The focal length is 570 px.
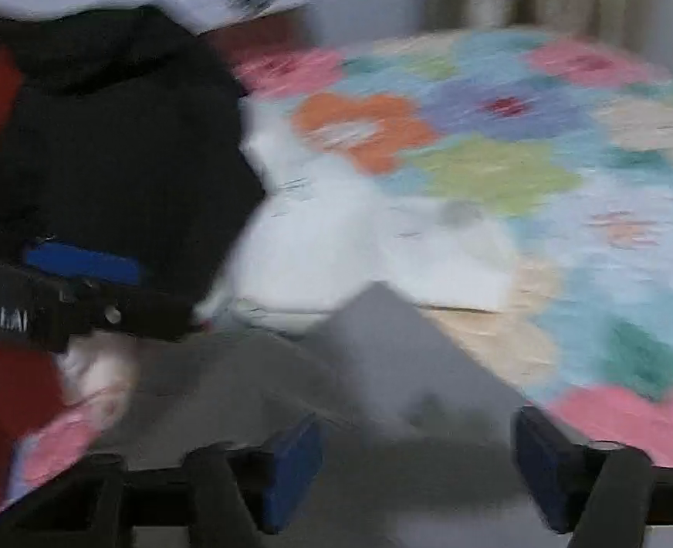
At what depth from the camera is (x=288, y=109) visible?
52.0 centimetres

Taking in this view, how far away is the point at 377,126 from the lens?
479mm

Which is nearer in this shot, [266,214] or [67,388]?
[67,388]

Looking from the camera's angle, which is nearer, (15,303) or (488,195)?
(15,303)

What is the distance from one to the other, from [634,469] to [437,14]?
3.319 feet

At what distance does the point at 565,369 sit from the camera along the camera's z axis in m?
0.26

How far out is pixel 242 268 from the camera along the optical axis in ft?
0.91

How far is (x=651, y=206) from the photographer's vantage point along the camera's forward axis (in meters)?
0.36

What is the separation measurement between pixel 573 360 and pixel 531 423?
0.17 metres

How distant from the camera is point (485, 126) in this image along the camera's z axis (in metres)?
0.47

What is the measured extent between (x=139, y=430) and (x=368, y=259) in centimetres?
13.9

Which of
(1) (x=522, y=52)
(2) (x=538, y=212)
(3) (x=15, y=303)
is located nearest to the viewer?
(3) (x=15, y=303)

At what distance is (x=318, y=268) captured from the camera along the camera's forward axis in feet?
0.94

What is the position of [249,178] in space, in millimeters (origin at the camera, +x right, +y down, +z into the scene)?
(-43, -46, 277)

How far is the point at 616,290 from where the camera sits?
29.7 cm

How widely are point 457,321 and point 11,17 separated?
0.35 m

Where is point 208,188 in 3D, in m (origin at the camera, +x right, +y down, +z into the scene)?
(-0.062, -0.041, 0.271)

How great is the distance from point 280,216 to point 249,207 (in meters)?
0.02

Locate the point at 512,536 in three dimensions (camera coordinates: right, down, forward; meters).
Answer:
(0.057, 0.088, 0.171)

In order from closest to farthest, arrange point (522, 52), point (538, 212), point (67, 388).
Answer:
point (67, 388), point (538, 212), point (522, 52)

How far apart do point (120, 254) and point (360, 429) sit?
0.435 ft

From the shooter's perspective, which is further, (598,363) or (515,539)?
(598,363)

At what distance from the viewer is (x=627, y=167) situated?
0.40m
